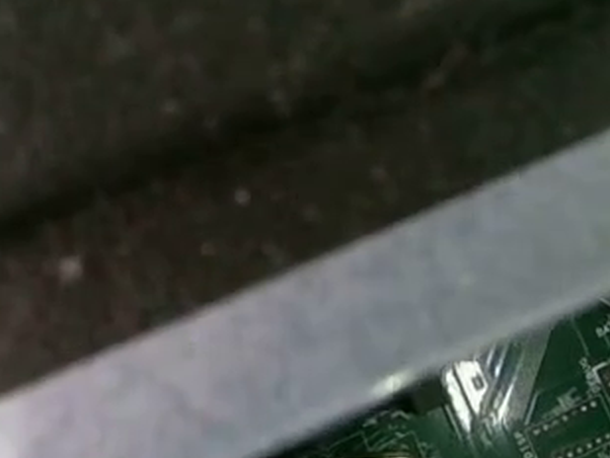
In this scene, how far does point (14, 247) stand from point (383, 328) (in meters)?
0.013

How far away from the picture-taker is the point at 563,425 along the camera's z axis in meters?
0.190

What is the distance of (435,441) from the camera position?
0.601 feet

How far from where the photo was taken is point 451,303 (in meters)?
0.029

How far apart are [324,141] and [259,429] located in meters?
0.010

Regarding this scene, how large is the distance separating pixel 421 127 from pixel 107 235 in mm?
12

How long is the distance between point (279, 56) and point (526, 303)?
0.49 inches

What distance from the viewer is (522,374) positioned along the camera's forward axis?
0.189 metres

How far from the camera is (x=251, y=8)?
2.7 cm

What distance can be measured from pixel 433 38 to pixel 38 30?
0.014 meters

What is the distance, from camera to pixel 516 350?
189 mm

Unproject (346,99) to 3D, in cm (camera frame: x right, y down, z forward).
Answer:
(0.1, -0.5, 2.8)

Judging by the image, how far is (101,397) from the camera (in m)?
0.026

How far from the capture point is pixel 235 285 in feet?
0.089

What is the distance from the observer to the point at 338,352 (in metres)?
0.028

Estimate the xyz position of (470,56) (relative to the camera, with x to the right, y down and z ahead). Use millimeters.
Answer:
(6, -6, 29)

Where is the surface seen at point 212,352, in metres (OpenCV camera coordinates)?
(-0.003, 0.004, 0.027)
